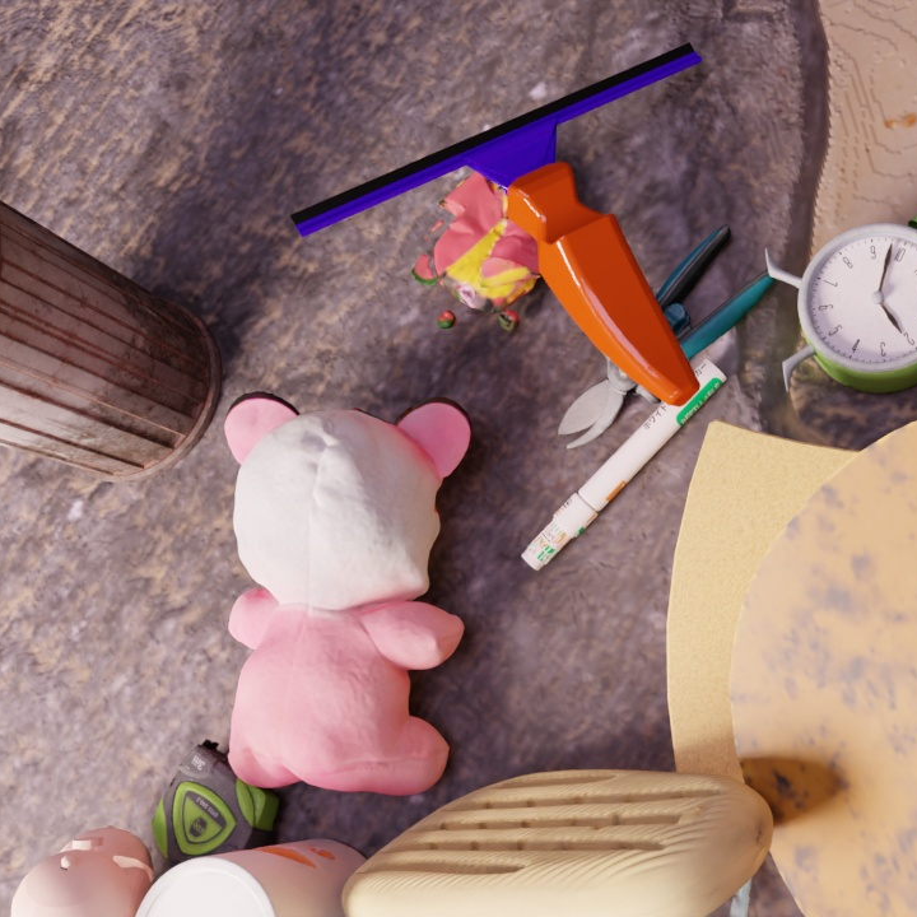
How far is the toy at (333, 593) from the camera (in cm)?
62.4
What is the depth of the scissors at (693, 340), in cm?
64.3
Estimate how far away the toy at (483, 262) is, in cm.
67.2
